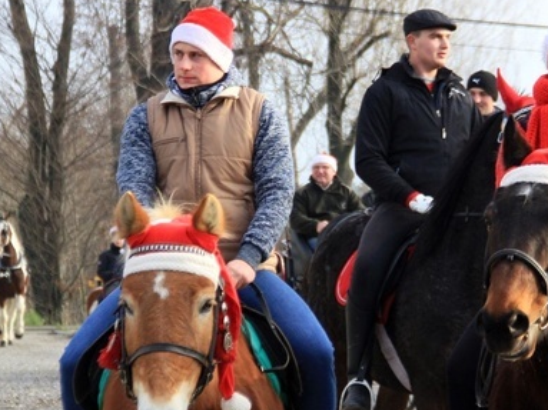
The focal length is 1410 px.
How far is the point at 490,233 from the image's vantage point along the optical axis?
4.70m

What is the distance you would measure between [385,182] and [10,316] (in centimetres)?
2196

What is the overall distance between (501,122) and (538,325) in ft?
8.48

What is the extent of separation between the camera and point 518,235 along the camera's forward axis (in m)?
4.52

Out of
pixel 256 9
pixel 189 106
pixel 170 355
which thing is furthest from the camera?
pixel 256 9

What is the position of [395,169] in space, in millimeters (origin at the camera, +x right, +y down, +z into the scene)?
(702, -206, 8097)

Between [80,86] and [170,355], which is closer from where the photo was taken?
[170,355]

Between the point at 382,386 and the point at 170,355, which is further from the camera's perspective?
the point at 382,386

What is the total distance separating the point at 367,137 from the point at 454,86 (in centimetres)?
60

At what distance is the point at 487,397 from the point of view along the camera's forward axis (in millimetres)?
5357

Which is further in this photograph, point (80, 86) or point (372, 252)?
point (80, 86)

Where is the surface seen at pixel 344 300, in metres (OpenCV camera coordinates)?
(0.41, 0.56, 8.26)

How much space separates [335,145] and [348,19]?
10.9ft

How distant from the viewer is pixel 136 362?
4.56 metres

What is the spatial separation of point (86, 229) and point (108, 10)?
6.45 m

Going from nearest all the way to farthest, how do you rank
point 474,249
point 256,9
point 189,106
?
point 189,106
point 474,249
point 256,9

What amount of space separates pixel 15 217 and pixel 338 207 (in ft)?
79.5

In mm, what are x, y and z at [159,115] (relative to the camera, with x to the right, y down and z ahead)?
(-479, -378, 5919)

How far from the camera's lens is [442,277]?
285 inches

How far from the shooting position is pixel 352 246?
909 centimetres

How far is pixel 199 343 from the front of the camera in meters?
4.71

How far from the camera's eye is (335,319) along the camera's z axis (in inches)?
356

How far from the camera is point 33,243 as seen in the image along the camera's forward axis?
3853cm
